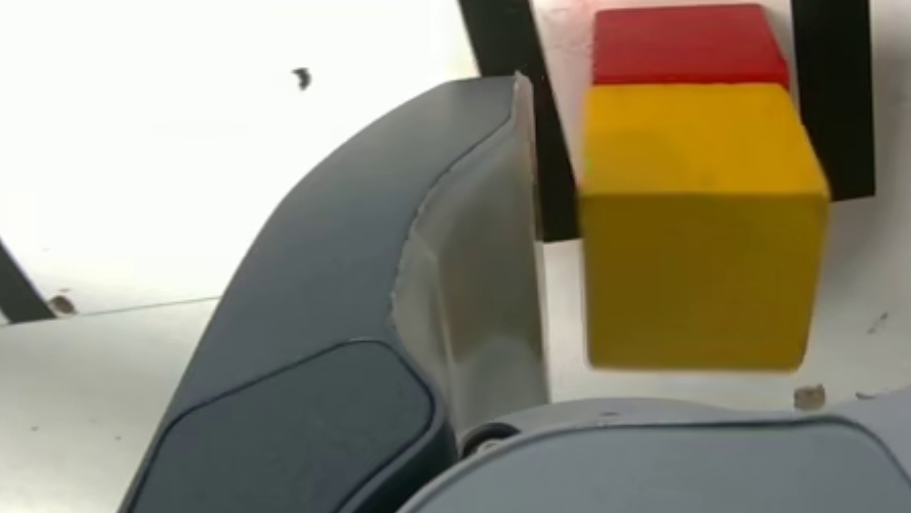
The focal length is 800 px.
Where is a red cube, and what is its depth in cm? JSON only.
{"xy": [684, 44], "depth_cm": 17.5}
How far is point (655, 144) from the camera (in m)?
0.14
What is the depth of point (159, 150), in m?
0.23
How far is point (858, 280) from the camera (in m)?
0.23
